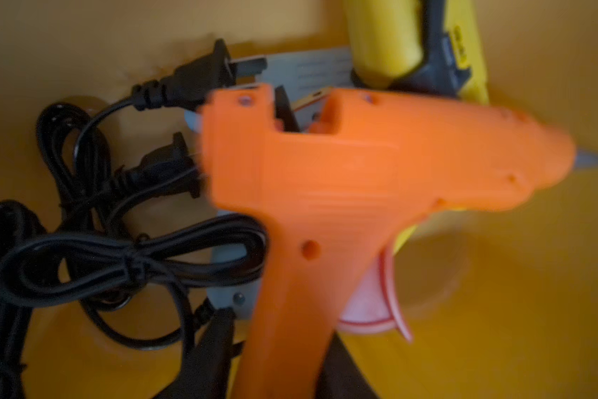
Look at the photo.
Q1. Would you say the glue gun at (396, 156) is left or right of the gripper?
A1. right

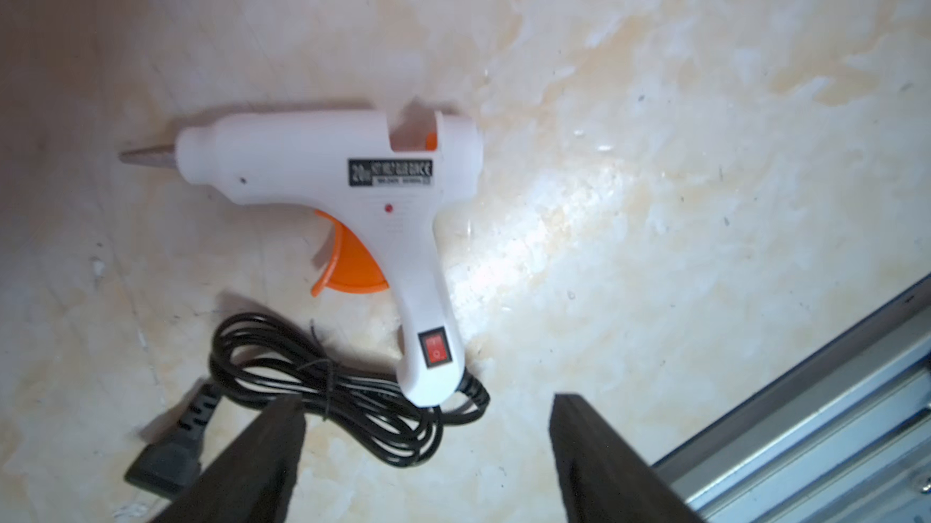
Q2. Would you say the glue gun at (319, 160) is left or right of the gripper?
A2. left

